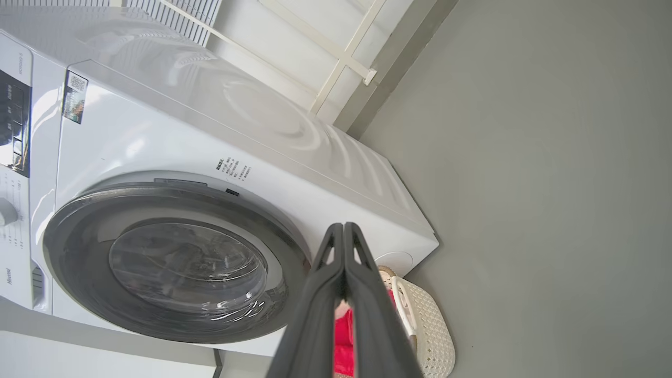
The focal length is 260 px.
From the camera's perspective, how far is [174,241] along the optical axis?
0.477 m

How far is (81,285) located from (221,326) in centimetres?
29.0

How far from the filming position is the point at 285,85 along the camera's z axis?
4.012 feet

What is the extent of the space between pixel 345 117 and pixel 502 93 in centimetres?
78.5

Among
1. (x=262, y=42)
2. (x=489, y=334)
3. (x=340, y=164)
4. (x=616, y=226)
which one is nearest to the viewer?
(x=616, y=226)

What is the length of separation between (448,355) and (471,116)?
564 mm

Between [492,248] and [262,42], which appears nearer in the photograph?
[492,248]

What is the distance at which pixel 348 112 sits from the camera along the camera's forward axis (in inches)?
50.28

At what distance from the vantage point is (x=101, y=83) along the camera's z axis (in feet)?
1.035

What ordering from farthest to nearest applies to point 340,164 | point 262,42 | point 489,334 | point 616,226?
point 262,42 > point 340,164 > point 489,334 > point 616,226

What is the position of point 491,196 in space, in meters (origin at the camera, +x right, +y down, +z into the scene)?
(0.325, -0.028, 0.535)

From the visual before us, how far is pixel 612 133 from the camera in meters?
0.383

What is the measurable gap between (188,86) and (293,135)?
201mm

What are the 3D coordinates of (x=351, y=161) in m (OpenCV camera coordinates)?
(0.041, -0.115, 0.631)

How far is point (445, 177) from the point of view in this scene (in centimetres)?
66.6

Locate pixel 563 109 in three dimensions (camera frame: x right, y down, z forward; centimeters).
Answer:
(42.4, -18.5, 46.4)

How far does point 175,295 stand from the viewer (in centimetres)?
58.6

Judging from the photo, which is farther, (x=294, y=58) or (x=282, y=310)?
(x=294, y=58)

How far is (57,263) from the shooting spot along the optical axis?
15.41 inches

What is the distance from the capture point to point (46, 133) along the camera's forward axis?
33.7cm

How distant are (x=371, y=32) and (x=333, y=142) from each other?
88.2cm

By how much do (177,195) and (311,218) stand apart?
0.695ft
